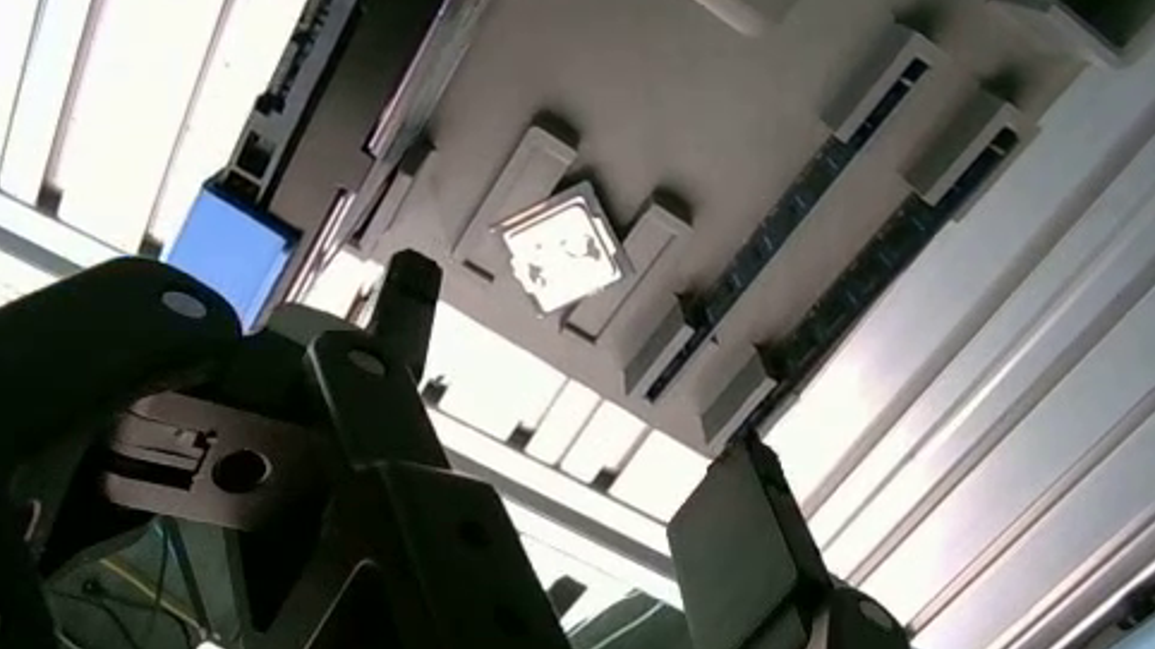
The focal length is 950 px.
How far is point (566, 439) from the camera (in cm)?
38.9
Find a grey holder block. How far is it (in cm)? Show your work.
Pixel: (542, 159)
Edge pixels: (474, 271), (554, 134)
Apparent size = sqrt((554 - 474)^2 + (271 - 134)^2) = 159 px
True size: about 5.4 cm
Distance = focal length * true size / apparent size = 950 * 5.4 / 159 = 32.3 cm
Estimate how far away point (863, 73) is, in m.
0.293
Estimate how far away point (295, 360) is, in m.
0.116
